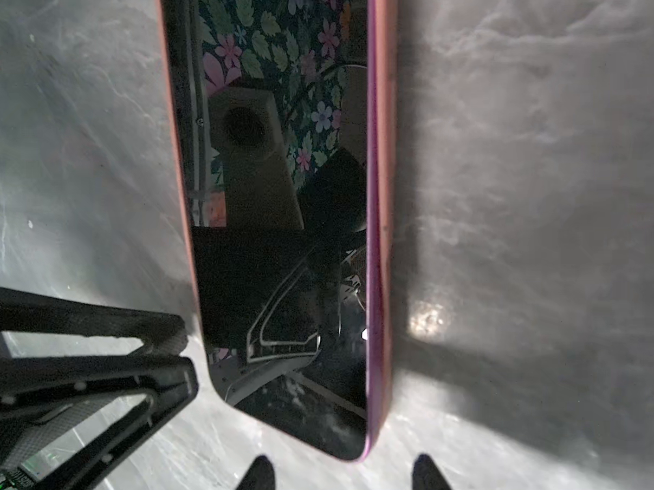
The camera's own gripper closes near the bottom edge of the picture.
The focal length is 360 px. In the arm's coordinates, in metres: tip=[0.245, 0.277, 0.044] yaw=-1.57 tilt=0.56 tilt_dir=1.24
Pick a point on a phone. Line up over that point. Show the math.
Phone: pixel (277, 25)
Going straight down, the gripper lands at: (361, 435)
Gap right in the picture ≈ -0.028 m
Gap up in the picture ≈ 0.104 m
Picture right, in the arm's axes = (cos(yaw), sin(yaw)) = (cos(-1.57), sin(-1.57)) = (0.001, -1.000)
Picture up, in the arm's axes = (-sin(yaw), cos(yaw)) = (1.000, 0.001)
Move = gap right × picture right + gap up × picture up = -0.028 × (0.001, -1.000) + 0.104 × (1.000, 0.001) = (0.104, 0.028) m
Goal = tip + move = (0.245, 0.277) + (0.104, 0.028) = (0.349, 0.305) m
Distance to move = √(0.104² + 0.028²) = 0.108 m
Lined up before the move (within 0.02 m)? 0.108 ≥ 0.02, so no
